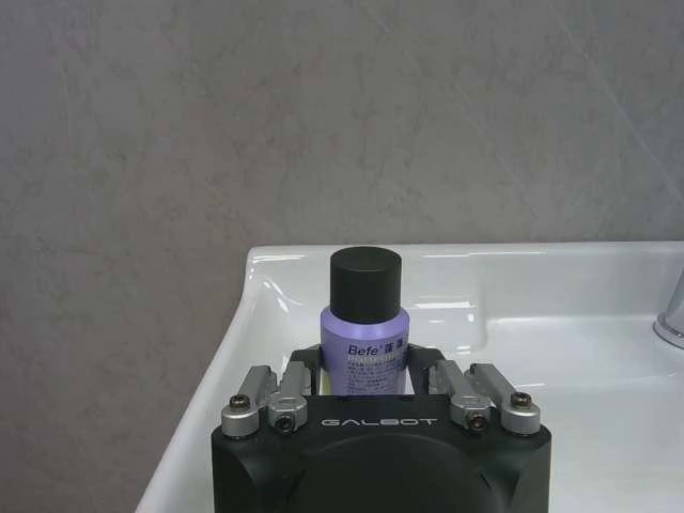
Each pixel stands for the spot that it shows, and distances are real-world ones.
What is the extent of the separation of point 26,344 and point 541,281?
0.538 meters

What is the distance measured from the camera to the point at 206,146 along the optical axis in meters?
0.376

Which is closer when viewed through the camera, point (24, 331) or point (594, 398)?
point (594, 398)

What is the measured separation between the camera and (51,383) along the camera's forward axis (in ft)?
1.546

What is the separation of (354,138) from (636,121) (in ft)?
0.825

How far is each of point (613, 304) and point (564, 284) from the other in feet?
0.175

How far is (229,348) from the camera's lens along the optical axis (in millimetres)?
289

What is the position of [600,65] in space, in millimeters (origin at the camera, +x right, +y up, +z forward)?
(218, 166, 354)

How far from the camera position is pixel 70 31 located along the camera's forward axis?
341 millimetres

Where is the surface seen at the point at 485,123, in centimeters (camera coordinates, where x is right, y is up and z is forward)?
(12.5, 12.2, 37.1)

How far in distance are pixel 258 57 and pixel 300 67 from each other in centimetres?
3.6

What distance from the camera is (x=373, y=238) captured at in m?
0.409

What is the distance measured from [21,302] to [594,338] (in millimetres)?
565

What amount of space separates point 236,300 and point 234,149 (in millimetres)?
152

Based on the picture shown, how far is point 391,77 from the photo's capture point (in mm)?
356

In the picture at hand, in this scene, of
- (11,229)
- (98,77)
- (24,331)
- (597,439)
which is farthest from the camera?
(24,331)

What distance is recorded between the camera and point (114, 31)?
341 mm

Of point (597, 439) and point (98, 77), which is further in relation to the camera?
point (98, 77)

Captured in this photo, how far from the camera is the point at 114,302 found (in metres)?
0.433

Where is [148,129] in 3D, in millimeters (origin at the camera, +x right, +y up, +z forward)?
(-173, 116, 370)

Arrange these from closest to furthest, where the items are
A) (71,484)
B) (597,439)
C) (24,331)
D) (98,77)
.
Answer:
1. (597,439)
2. (98,77)
3. (24,331)
4. (71,484)

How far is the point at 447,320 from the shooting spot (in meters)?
0.372
